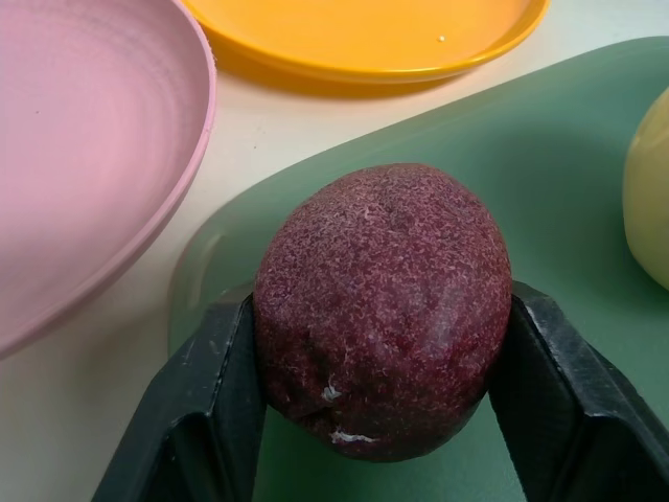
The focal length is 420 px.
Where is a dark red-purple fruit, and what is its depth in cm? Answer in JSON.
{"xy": [382, 295], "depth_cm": 6.9}
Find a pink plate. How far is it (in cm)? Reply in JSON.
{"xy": [108, 81], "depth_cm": 16.1}
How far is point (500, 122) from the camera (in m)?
0.17
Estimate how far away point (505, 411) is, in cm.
8.2
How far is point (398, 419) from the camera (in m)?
0.07
